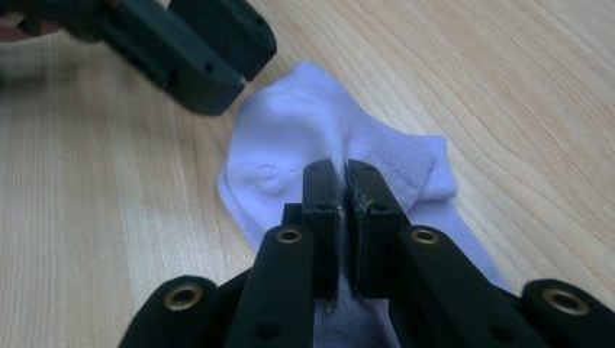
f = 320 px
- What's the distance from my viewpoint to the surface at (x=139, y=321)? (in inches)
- 2.0 in
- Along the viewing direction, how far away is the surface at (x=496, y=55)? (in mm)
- 174 mm
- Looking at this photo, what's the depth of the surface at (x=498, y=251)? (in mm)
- 123 mm
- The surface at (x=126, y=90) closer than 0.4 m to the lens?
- yes
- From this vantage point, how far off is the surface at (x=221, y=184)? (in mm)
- 138 mm
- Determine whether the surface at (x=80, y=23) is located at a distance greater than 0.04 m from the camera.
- yes
